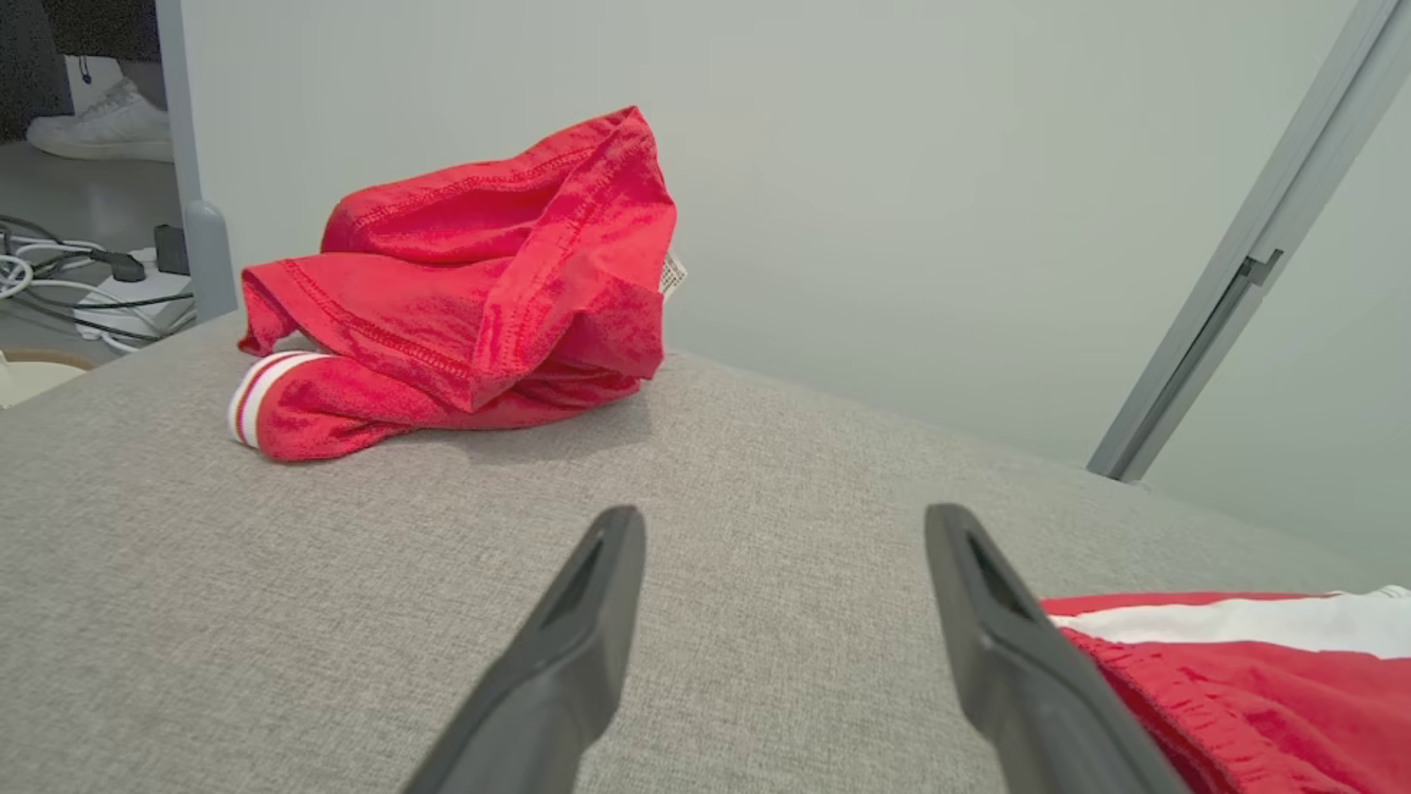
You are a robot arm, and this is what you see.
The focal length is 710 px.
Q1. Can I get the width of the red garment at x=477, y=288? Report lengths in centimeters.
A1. Roughly 16.7cm

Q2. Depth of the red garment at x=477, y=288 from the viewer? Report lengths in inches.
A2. Roughly 10.9in

